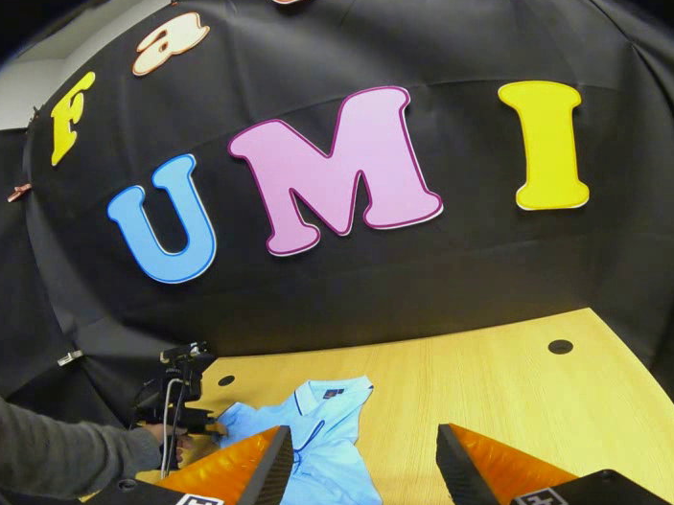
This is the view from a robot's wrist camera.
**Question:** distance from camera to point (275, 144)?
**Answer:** 56.7cm or so.

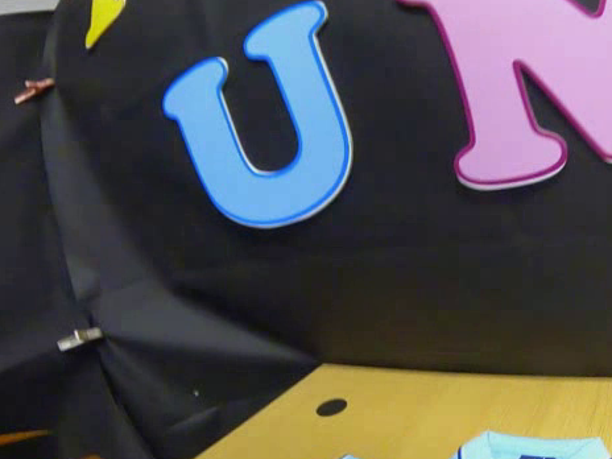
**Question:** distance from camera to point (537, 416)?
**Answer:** 39.6cm or so.

